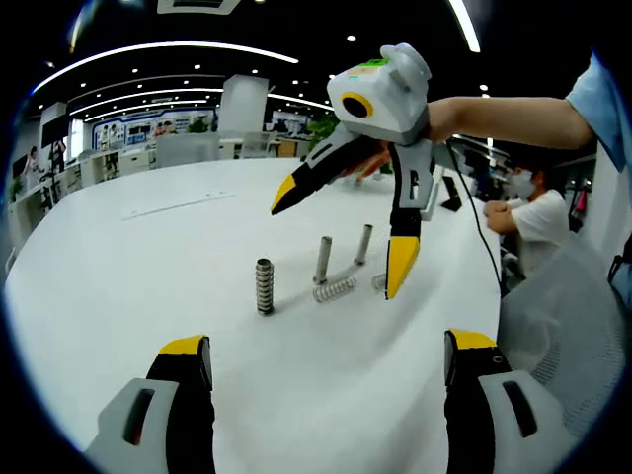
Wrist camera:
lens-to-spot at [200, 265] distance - 23.4 cm
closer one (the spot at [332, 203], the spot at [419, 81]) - the spot at [419, 81]
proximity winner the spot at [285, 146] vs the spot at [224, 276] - the spot at [224, 276]
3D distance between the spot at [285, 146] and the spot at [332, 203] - 413.7 cm
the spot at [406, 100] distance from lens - 12.1 cm
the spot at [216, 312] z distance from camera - 17.8 cm
